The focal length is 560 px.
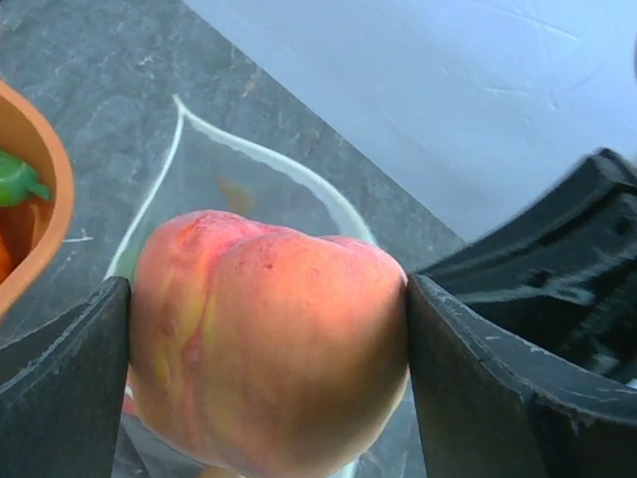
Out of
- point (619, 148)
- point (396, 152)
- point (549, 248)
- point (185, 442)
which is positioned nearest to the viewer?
point (185, 442)

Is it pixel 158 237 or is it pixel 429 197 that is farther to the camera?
pixel 429 197

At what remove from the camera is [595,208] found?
0.21 meters

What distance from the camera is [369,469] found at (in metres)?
0.49

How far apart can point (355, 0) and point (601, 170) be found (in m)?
0.49

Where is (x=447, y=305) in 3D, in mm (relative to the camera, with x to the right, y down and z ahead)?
(27, 14, 121)

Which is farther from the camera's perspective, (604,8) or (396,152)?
(396,152)

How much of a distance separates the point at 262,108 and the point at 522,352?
1.941 ft

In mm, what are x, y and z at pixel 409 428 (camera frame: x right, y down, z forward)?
(84, 177, 532)

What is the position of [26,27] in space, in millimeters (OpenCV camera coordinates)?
(-290, -209, 521)

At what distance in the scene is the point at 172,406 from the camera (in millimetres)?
130

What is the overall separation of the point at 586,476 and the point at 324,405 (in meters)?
0.07

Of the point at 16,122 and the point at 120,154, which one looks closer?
the point at 16,122

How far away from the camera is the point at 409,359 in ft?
0.47

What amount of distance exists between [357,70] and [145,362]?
2.006ft

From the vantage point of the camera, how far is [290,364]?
0.12 m

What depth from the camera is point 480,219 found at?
2.469 feet

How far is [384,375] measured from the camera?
0.13 m

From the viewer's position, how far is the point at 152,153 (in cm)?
53.0

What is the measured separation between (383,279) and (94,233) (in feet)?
1.24

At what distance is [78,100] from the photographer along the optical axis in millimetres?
512

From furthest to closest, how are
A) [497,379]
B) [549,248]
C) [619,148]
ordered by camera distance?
[619,148]
[549,248]
[497,379]
